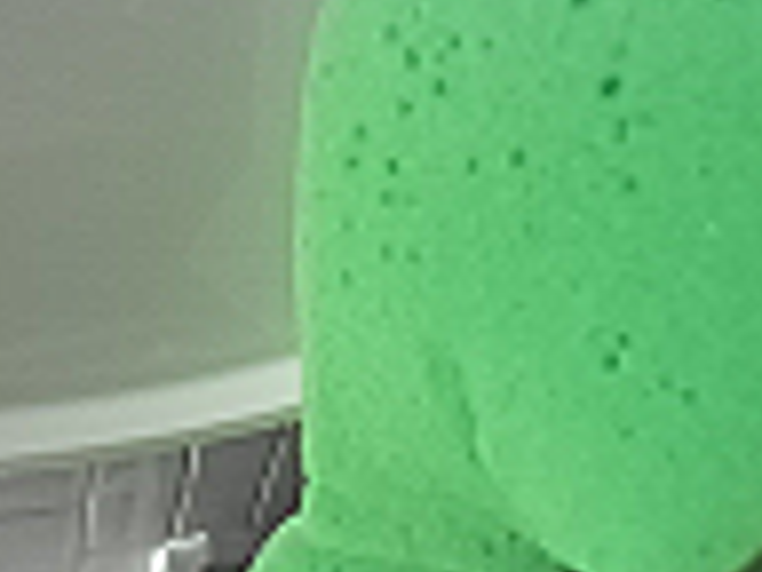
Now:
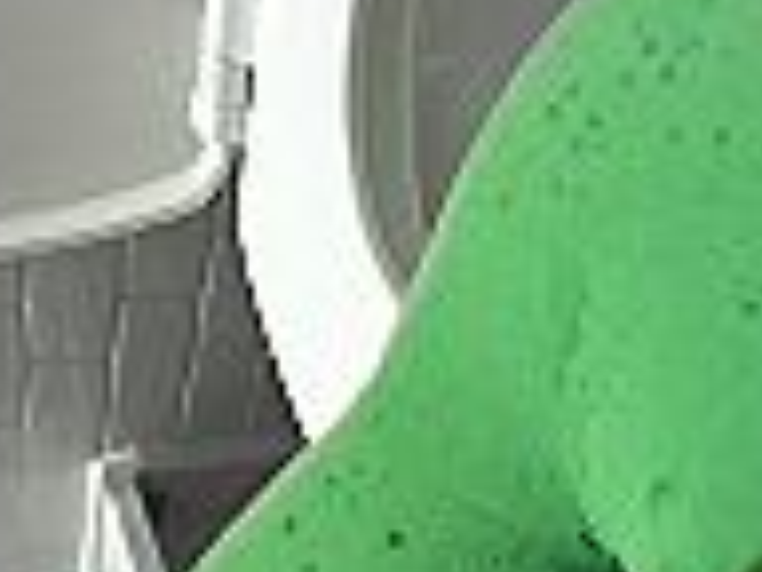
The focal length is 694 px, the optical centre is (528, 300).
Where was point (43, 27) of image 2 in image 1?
[194, 138]
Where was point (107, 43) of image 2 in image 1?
[282, 162]
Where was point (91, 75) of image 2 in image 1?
[252, 206]
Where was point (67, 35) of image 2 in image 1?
[226, 150]
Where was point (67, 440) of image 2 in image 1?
[132, 527]
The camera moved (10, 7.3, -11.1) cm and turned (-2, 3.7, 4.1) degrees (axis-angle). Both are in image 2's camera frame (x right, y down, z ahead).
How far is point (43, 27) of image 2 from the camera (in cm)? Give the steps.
Match in image 1: (194, 138)
Lens distortion: small
With the camera's turn undone = (194, 138) rotated by (2, -3.7, -4.1) degrees = (122, 133)
Disparity in y = 133 − 27 = 106 px
Pixels from centre = 133 − 300 = -167 px
Depth = (focal length × move down − pixels from centre × move ahead) / disparity = (694 × 7.3 − (-167) × (-11.1)) / 106 = (5066.2 − 1853.7) / 106 = 3212.5 / 106 = 30.3 cm
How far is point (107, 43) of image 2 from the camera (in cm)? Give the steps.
Match in image 1: (282, 162)
Lens distortion: small
With the camera's turn undone = (282, 162) rotated by (2, -3.7, -4.1) degrees = (218, 153)
Disparity in x = 218 − 107 = 111 px
Pixels from centre = 218 − 528 = -310 px
Depth = (focal length × move right − pixels from centre × move ahead) / disparity = (694 × 10 − (-310) × (-11.1)) / 111 = (6940 − 3441) / 111 = 3499 / 111 = 31.5 cm
